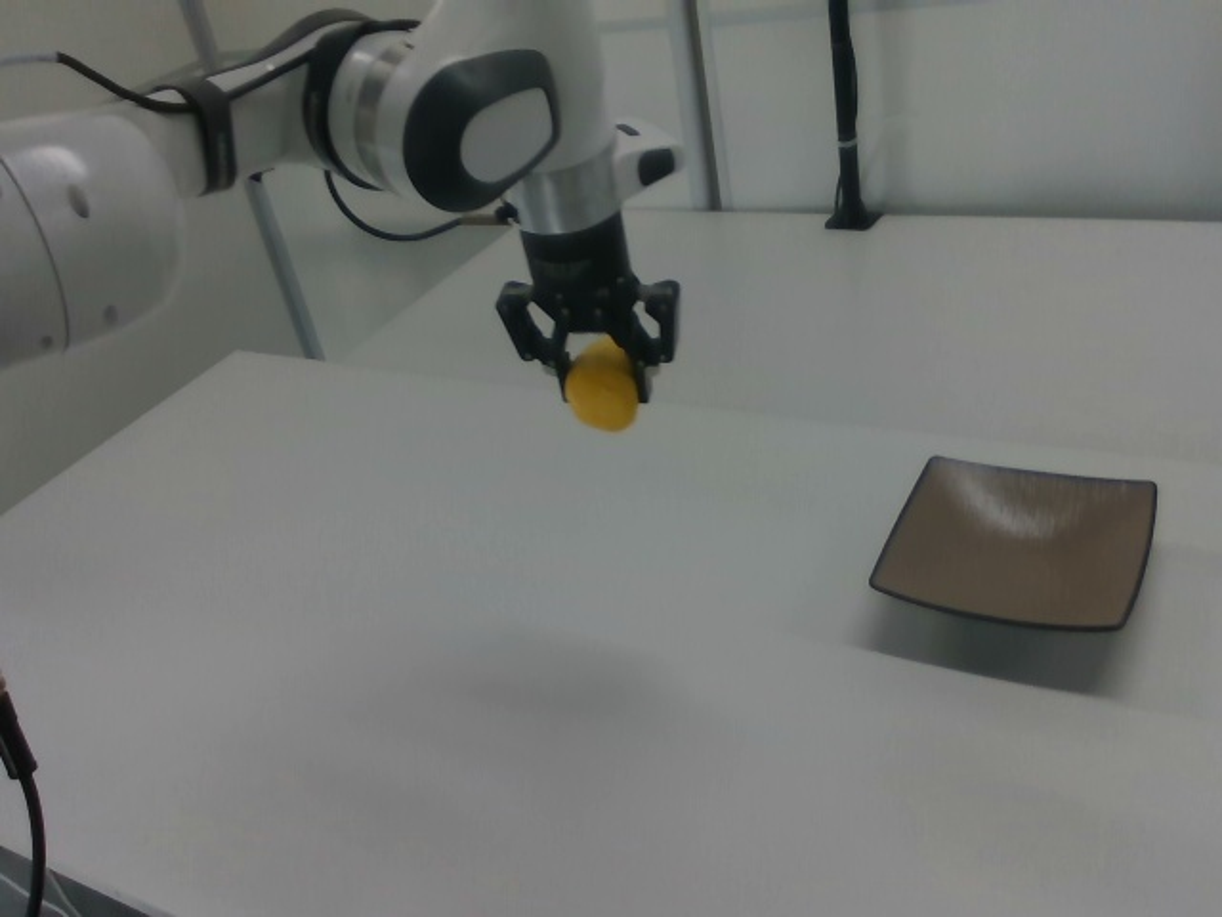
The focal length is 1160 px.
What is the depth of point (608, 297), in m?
0.853
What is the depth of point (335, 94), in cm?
69.4
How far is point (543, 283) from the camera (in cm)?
83.0
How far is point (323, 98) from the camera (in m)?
0.701
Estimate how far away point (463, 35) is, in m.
0.668
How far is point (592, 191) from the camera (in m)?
0.770
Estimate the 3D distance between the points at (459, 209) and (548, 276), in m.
0.130
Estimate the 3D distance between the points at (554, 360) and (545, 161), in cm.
19.5
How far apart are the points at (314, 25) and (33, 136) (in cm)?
25.2
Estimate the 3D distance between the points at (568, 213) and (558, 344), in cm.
13.8
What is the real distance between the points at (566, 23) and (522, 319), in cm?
25.1
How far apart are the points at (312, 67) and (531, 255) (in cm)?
19.4
